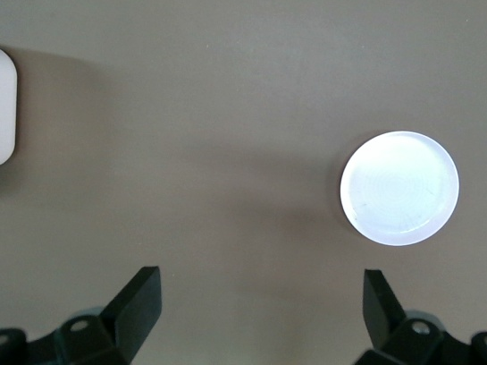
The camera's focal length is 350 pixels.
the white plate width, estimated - 0.190 metres
